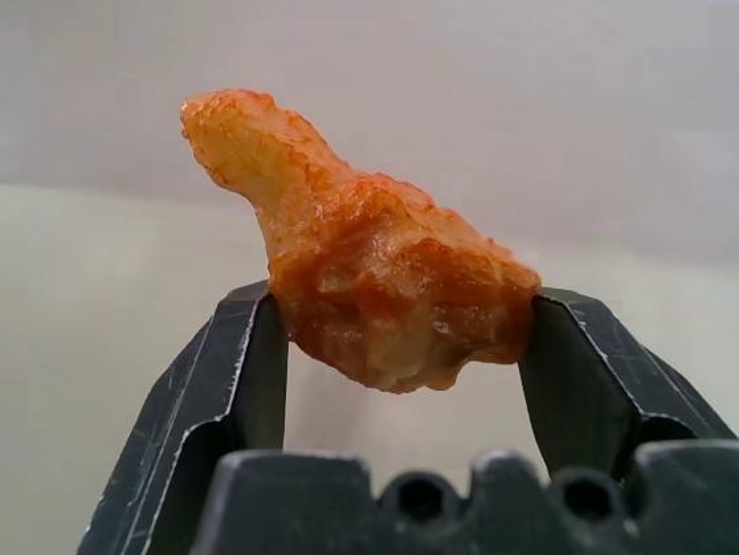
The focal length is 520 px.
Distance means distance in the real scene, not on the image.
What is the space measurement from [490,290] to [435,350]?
1.3 cm

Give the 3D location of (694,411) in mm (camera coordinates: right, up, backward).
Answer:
(39, -16, -62)

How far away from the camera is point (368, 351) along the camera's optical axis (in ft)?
0.275

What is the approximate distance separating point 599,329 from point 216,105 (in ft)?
0.246

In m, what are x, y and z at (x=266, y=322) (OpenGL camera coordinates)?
(-0.016, -0.007, -0.083)

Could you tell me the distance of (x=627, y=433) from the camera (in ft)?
0.209

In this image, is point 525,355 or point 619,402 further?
point 525,355

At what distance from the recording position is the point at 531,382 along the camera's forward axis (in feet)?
0.298

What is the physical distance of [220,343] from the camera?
72mm

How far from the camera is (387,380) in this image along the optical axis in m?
0.086

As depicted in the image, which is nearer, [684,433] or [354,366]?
[684,433]

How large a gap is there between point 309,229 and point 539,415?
4.9 cm

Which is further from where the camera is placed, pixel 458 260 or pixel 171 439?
pixel 458 260

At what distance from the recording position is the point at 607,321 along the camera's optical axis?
0.248 ft

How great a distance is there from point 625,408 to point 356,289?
0.040m

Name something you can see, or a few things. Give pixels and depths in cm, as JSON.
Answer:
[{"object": "orange toy", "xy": [364, 280], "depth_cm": 8.1}]

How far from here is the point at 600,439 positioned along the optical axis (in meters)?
0.069

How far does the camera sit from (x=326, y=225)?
8.3 centimetres
